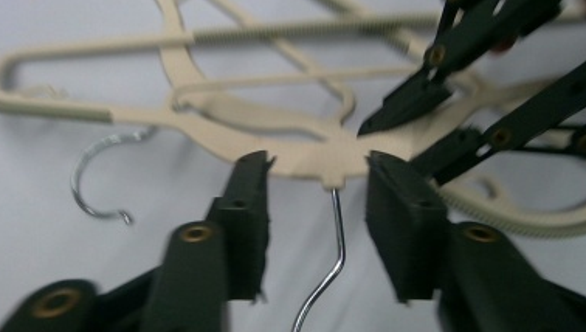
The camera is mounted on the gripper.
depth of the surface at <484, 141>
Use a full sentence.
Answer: The distance from the camera to the surface at <484, 141> is 11.6 cm.
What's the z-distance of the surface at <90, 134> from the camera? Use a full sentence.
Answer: The surface at <90, 134> lies at roughly 19.5 cm from the camera.
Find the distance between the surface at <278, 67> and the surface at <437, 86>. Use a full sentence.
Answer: The distance of the surface at <278, 67> from the surface at <437, 86> is about 10.6 cm.
